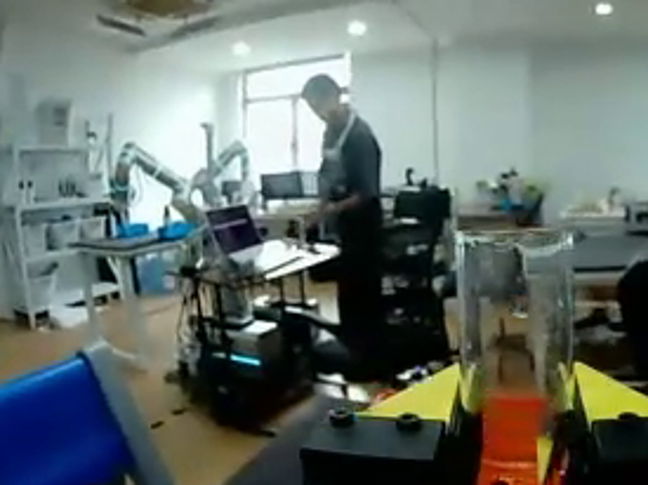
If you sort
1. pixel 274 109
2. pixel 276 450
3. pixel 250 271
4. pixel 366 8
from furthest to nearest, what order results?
pixel 274 109 → pixel 366 8 → pixel 250 271 → pixel 276 450

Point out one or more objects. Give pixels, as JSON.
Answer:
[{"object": "test tube", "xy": [517, 314]}]

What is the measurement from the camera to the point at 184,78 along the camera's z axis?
5.83 meters

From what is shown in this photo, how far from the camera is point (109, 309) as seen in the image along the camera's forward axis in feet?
14.08

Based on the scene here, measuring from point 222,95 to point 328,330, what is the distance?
530.2cm

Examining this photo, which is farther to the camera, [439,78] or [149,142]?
[149,142]

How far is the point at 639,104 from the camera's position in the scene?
397.7 cm

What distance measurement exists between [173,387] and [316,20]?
127.27 inches

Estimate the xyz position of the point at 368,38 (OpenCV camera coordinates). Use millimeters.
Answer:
(372, -2062, 4844)

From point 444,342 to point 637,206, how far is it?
3.19 m

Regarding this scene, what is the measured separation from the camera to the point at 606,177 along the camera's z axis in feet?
13.93

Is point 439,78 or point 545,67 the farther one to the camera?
point 439,78

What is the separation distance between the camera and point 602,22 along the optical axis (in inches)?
151.97

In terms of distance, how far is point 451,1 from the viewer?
3.75m

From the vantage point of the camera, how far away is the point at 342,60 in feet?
17.21

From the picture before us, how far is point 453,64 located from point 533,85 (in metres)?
0.86

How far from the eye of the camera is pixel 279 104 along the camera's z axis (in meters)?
5.87

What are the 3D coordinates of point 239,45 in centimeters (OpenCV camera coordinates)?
(-101.6, -199.4, 502.9)
